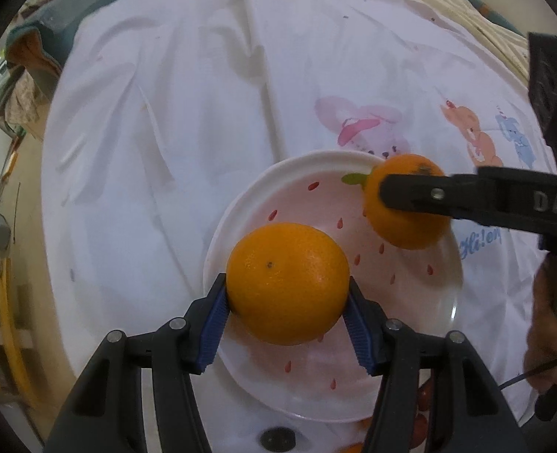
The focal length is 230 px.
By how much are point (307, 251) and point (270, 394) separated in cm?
9.5

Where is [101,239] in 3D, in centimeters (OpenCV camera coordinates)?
(-13.1, 1.0, 13.0)

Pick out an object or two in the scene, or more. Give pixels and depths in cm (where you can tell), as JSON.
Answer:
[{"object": "white cloth", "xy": [172, 132], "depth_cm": 17.0}, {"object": "white strawberry-patterned bowl", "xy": [246, 203], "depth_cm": 14.9}, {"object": "dark round disc", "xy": [278, 438]}]

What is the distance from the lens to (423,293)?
15.5 centimetres

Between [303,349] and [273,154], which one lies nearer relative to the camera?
[303,349]

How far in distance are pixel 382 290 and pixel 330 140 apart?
0.135m

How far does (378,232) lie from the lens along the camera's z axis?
0.420ft

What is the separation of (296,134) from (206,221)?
10.4 centimetres

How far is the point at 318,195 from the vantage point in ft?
0.548

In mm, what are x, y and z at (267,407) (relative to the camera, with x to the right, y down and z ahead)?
(-8, 126, 122)

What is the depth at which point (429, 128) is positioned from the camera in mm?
192

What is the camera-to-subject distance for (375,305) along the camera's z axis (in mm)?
86

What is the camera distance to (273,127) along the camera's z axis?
7.04 inches

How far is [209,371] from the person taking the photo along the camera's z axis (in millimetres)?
125

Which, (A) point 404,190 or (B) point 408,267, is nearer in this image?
(A) point 404,190

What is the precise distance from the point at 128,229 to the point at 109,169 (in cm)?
6.2

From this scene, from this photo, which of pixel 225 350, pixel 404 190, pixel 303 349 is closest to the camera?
pixel 404 190

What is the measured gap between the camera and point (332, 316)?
3.66 inches
